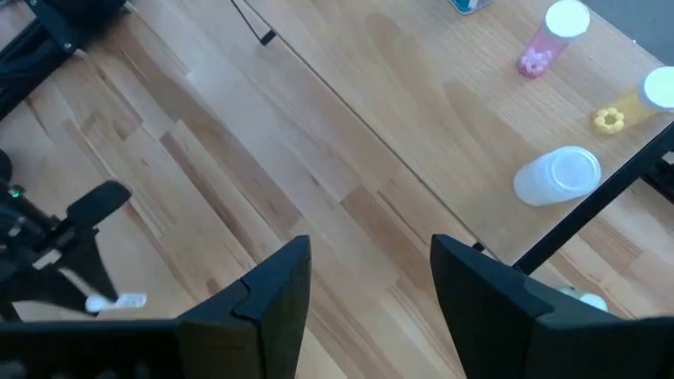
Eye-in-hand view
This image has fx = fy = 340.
Which way should the camera pan to push the white bottle seen at (560, 178) further from the centre of the view, right or left? -> left
Using screen coordinates where y increases downward, is the dy needed to move a cursor from the small bottle seen at (647, 100) to the white bottle seen at (560, 178) negative or positive? -> positive
